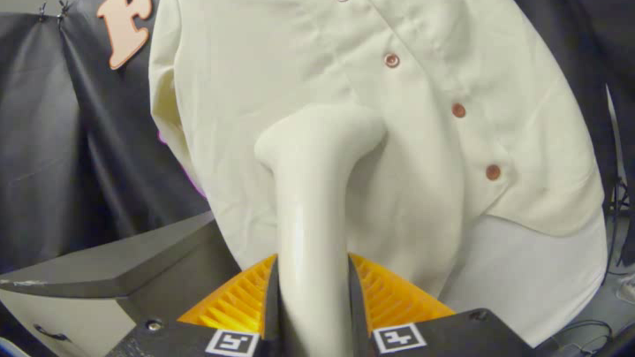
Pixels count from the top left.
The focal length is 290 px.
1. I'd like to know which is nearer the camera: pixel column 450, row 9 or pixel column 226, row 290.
pixel column 226, row 290
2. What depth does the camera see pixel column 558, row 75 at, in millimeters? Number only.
203
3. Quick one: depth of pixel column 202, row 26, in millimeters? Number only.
260
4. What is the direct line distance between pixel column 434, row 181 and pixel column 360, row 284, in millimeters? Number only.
154
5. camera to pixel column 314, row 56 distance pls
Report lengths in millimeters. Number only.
249
